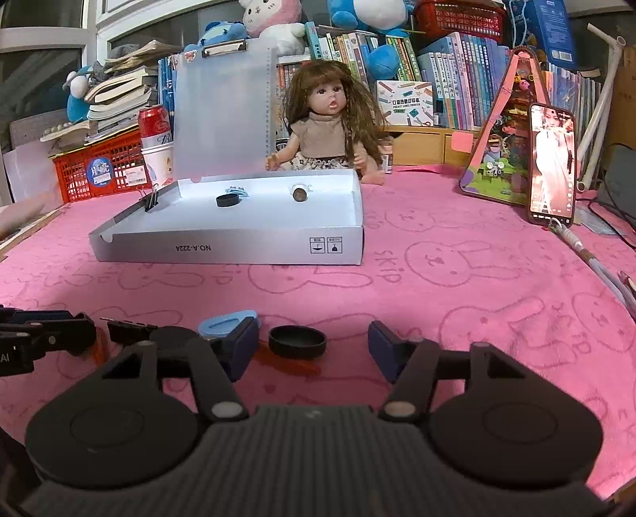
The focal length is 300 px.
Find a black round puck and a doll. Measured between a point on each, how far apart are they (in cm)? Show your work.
Black round puck: pixel (292, 341), depth ≈ 16.3 cm
Doll: pixel (332, 115), depth ≈ 48.7 cm
Gap across the image ≈ 29.7 cm
Depth gap = 48.7 - 16.3 = 32.4 cm
Distance = √(gap across the image² + depth gap²) = √(29.7² + 32.4²) = 44.0 cm
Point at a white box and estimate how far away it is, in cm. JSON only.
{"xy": [405, 103], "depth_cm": 53.5}
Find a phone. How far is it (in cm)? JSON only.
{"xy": [553, 140], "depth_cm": 28.3}
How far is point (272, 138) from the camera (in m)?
0.527
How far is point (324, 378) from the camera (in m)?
0.153
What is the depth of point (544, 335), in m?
0.154
